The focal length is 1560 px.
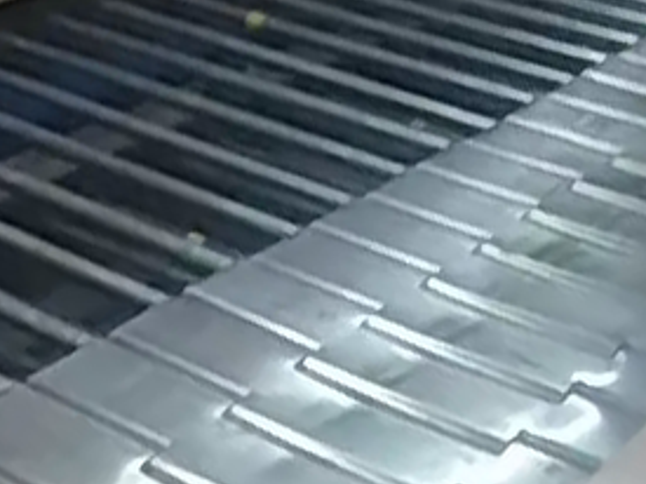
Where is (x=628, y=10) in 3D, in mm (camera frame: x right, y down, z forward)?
(280, -212, 1461)

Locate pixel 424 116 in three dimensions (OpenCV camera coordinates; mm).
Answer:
(74, -92, 1159)

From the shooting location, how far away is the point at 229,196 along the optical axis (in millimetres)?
1023

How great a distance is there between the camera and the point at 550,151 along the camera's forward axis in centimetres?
115.4

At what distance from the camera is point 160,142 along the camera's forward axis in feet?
3.597

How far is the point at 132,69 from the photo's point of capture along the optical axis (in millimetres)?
1229

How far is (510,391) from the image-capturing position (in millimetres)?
836

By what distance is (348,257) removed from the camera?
3.136ft

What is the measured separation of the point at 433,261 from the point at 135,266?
184 millimetres

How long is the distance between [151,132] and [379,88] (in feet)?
0.651

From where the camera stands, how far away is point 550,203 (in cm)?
106.1

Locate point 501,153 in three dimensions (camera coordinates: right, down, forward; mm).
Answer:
(128, -63, 1134)

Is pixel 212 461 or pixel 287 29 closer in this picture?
pixel 212 461

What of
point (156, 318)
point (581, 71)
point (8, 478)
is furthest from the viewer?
point (581, 71)

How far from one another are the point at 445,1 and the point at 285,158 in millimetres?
400

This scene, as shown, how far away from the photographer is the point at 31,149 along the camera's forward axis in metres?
1.085

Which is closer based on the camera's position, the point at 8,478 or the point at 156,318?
the point at 8,478

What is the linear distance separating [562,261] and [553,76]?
32.6cm

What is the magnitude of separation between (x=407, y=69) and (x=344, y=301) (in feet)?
1.280

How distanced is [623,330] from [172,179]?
317mm

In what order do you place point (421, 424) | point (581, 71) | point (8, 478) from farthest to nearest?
point (581, 71), point (421, 424), point (8, 478)

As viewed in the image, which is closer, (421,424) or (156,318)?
(421,424)

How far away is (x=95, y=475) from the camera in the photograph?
0.734 m
